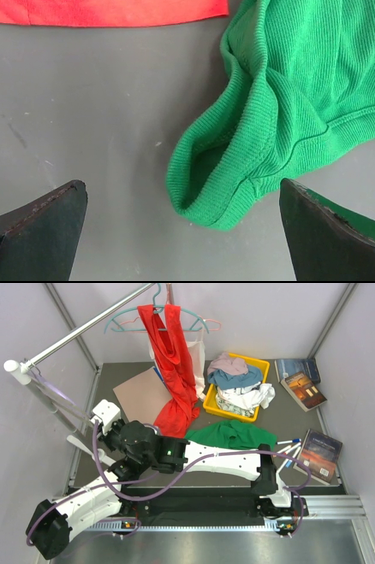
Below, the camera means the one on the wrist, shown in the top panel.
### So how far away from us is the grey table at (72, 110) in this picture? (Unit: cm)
18.2 cm

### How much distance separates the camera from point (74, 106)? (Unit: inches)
7.2 in

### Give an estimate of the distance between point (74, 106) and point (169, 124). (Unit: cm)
5.5 cm

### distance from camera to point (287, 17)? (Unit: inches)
7.5 in

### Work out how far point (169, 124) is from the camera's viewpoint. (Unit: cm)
19.8 cm

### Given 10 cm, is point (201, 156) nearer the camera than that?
nope

